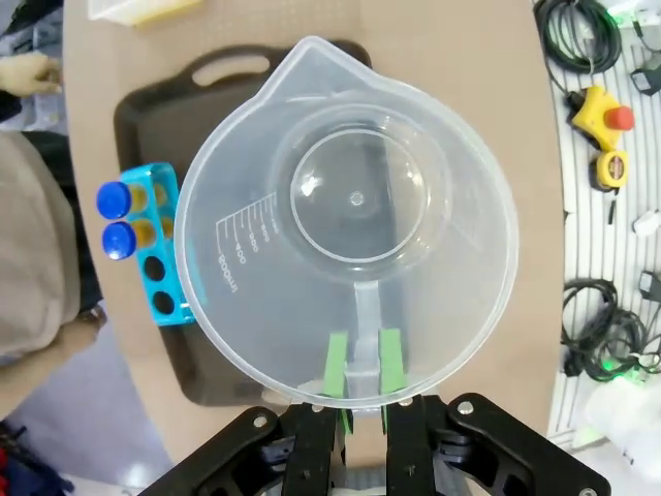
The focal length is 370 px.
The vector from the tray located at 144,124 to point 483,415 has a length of 17.1 inches.
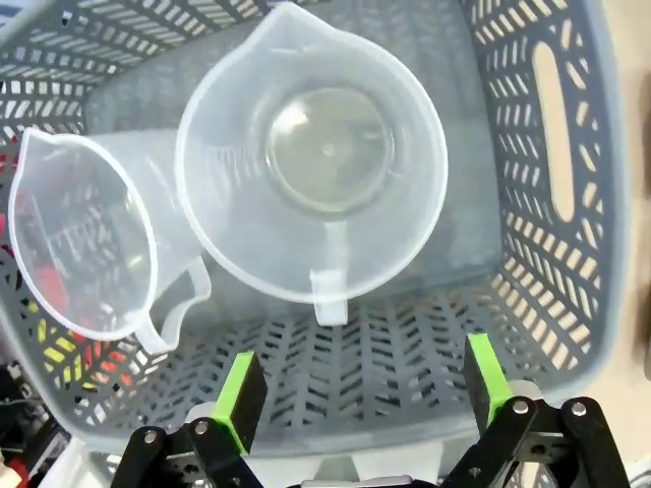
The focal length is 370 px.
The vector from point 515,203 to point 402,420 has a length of 5.7 inches.
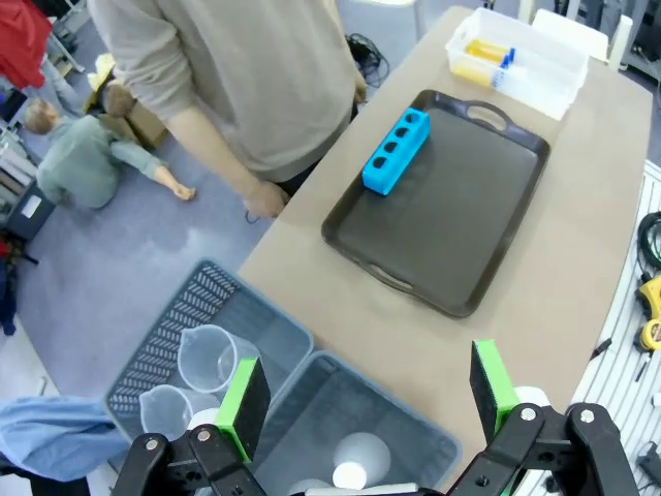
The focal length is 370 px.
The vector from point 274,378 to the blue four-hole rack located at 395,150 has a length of 16.9 inches.
